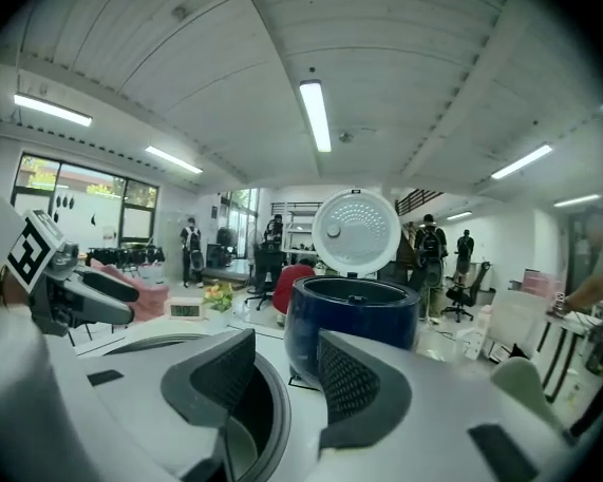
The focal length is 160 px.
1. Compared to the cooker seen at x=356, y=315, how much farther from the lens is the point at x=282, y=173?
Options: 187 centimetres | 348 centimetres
348 centimetres
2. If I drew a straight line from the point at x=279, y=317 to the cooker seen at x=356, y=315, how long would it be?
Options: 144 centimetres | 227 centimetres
227 centimetres
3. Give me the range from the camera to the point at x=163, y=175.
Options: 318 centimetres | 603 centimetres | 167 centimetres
318 centimetres
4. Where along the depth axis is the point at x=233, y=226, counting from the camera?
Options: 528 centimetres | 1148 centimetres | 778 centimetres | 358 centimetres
528 centimetres
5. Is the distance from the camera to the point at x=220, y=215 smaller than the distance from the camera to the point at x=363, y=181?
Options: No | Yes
No
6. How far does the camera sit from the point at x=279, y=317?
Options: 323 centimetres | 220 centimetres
220 centimetres
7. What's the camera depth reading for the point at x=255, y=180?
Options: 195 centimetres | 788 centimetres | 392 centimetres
392 centimetres
